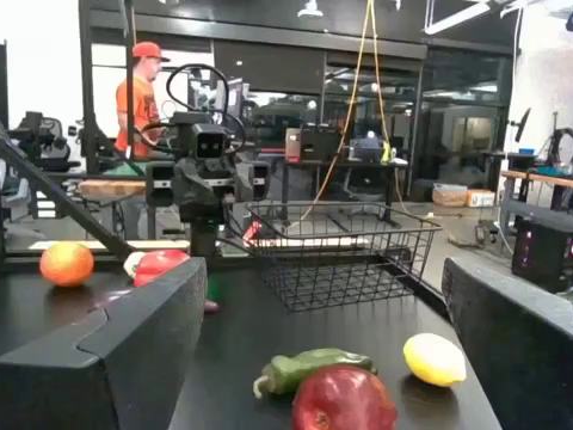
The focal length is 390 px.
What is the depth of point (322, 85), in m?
4.52
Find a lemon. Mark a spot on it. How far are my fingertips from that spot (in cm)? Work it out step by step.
Where the fingertips would meet: pixel (336, 280), depth ≈ 10.9 cm
Lemon: pixel (433, 354), depth ≈ 41.1 cm
Forward = object depth − fingertip depth = 41.1 − 10.9 = 30.2 cm
Right of the fingertips ≈ 13.3 cm
Down from the fingertips ≈ 12.9 cm
Straight-line distance = √(forward² + right² + down²) = √(30.2² + 13.3² + 12.9²) = 35.4 cm
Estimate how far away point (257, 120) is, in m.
4.46
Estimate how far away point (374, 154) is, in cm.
450.3
